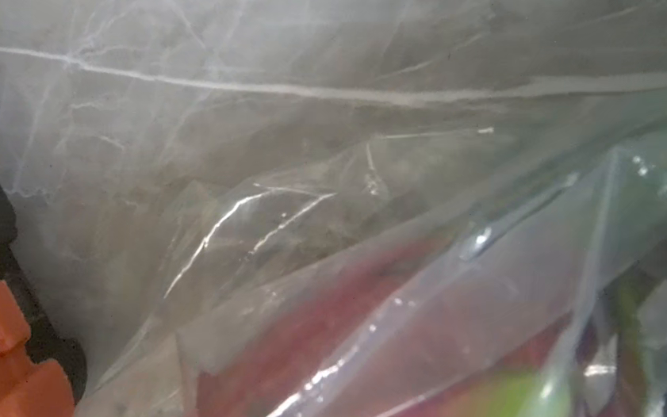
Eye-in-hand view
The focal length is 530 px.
Estimate the camera's range to the spot at column 606, row 32. Roughly is fine.
0.18 m

Compute the depth of the spot at column 63, row 162 in camera coordinates. Roughly is fine.
0.17 m

How far does the spot at column 515, row 93 lie from the point of view of this shot? Roughly is fine.
0.18 m

How far into the scene is the spot at column 567, row 71, counting from the camera? Roughly is fine.
0.18 m

How far off is the spot at column 449, row 41 from whoever took this picture? Roughly is fine.
0.18 m

Could you estimate how far the spot at column 265, row 102 is from the camera? Roughly is fine.
0.18 m

What's the camera depth reading for the spot at column 377, row 1? Roughly is fine.
0.18 m

